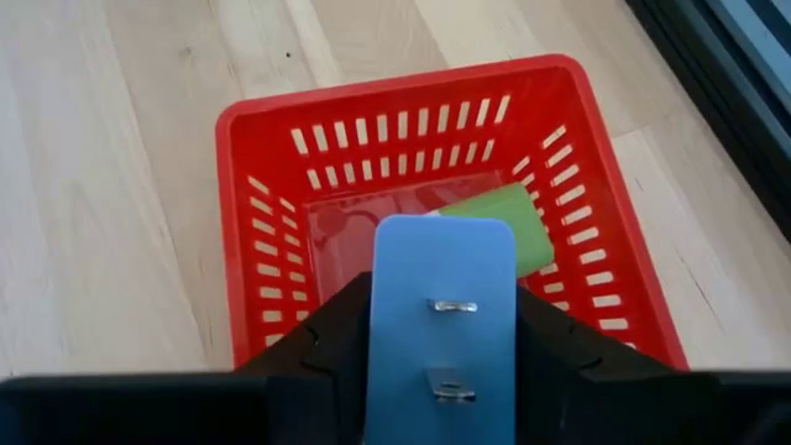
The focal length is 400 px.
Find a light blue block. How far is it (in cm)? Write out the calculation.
Position in the image: (441, 324)
Edge pixels: (370, 330), (516, 330)
Apparent size = 516 - 370 = 146 px
True size ≈ 2.9 cm
Distance from the camera = focal length × true size / apparent size = 400 × 2.9 / 146 = 7.9 cm
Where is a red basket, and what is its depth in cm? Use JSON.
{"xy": [267, 173], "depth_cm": 13.6}
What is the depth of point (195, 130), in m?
0.178
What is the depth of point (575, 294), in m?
0.137
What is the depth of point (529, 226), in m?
0.137
